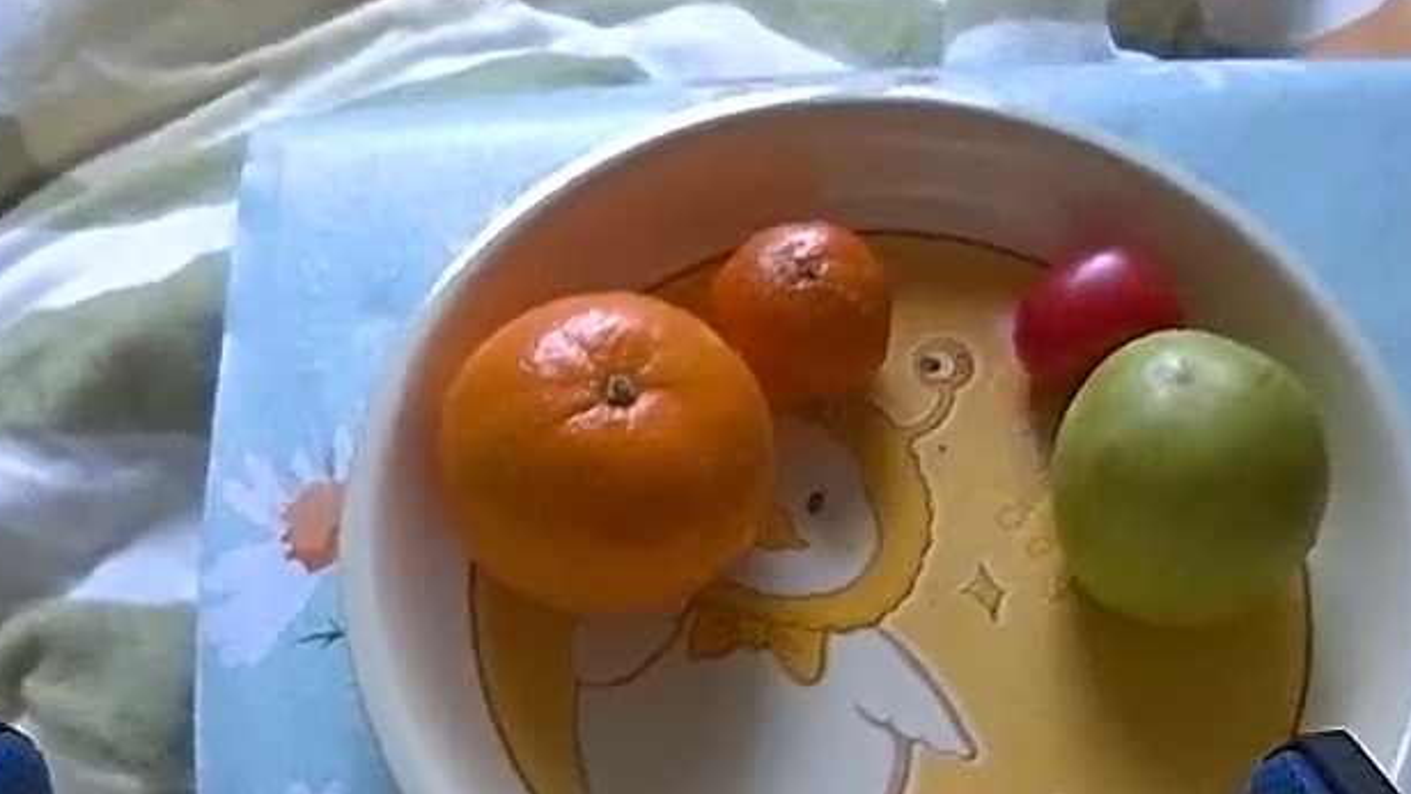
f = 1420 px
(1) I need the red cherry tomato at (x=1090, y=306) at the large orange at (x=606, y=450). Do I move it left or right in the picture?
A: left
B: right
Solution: A
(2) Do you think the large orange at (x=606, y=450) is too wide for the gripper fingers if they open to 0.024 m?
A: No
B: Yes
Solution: B
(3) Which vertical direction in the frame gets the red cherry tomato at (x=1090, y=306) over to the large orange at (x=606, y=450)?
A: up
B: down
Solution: B
